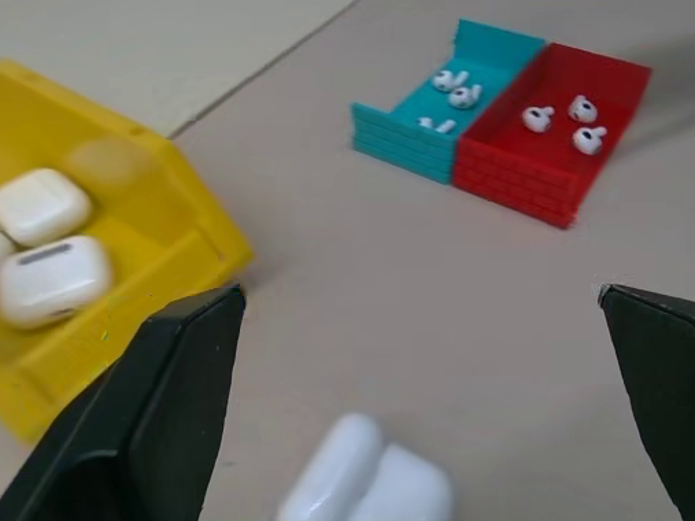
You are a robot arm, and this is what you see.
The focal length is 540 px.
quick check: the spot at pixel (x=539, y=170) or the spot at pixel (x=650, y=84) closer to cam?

the spot at pixel (x=539, y=170)

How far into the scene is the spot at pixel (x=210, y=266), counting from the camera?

roughly 9 in

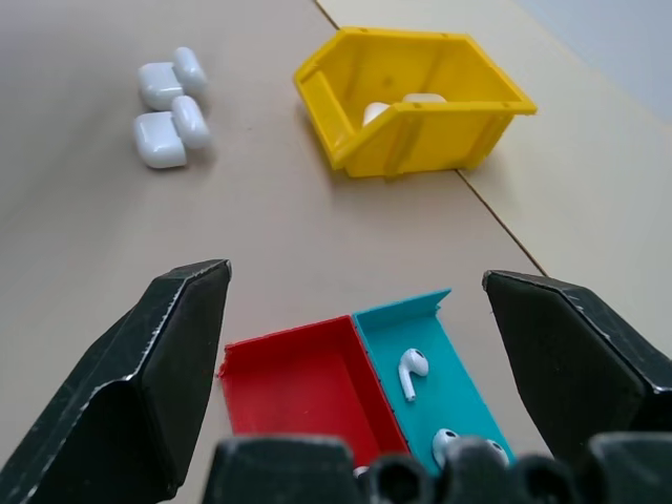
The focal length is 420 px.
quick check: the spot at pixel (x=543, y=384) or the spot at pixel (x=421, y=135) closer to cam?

the spot at pixel (x=543, y=384)

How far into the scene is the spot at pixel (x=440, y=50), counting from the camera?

roughly 15 in

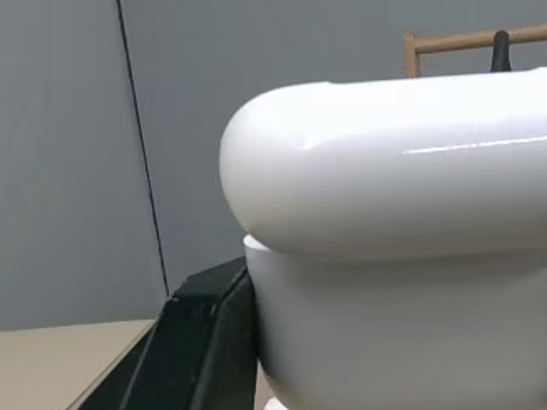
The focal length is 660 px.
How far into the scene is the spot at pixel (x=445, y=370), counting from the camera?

roughly 3 in

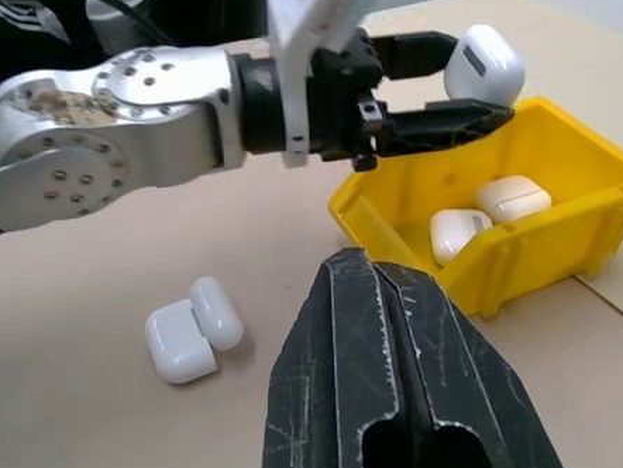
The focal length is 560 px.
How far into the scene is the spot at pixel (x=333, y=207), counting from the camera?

roughly 14 in

